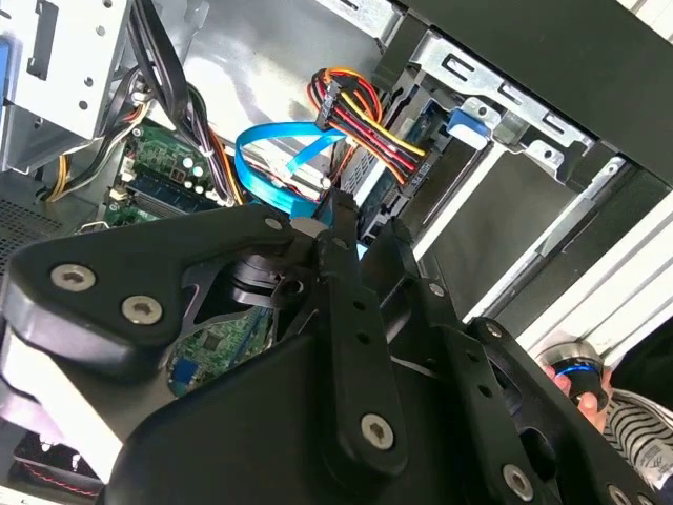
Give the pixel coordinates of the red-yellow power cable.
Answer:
(363,117)

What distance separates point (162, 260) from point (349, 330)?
0.039 meters

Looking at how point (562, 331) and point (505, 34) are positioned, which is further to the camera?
point (562, 331)

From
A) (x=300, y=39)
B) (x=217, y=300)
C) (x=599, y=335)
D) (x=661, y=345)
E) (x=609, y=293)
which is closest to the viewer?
(x=217, y=300)

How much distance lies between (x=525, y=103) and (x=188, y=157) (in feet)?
0.813

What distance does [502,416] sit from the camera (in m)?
0.078

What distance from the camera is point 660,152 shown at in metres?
0.161

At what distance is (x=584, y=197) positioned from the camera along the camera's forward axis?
17.7 centimetres

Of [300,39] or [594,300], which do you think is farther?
[594,300]

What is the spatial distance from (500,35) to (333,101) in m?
0.068

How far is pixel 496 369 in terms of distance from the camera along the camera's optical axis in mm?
108

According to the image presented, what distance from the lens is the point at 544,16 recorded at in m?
0.138

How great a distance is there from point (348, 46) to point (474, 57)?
0.177 meters

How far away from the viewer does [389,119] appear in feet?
0.735

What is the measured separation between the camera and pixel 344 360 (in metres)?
0.074

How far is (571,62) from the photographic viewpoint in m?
0.145

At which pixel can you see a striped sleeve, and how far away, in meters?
(641, 422), 0.643 meters

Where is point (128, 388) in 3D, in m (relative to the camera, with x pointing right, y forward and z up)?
(-0.033, 0.066, -0.022)

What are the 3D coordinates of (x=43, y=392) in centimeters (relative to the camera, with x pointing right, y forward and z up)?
(-4.7, 6.7, -2.3)

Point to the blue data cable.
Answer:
[269,132]
